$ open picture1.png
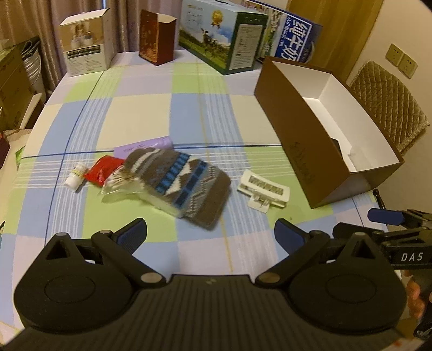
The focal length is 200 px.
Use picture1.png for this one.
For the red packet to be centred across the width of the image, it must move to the right.
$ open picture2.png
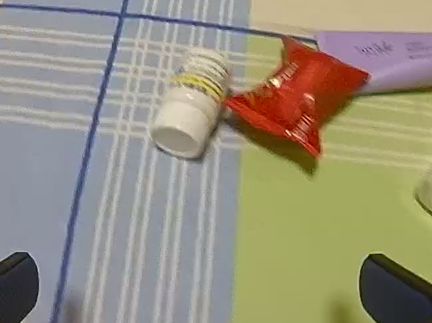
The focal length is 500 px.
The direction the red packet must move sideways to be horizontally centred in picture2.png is left.
